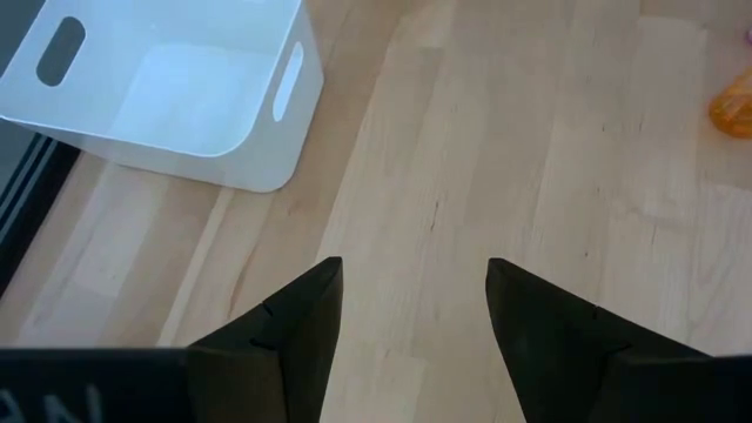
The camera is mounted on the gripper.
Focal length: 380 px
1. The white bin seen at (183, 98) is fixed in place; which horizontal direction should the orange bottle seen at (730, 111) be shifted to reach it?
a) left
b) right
a) left
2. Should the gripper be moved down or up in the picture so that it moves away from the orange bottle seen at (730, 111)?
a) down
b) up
a) down
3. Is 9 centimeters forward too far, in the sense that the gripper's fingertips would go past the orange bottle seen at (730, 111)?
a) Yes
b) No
b) No
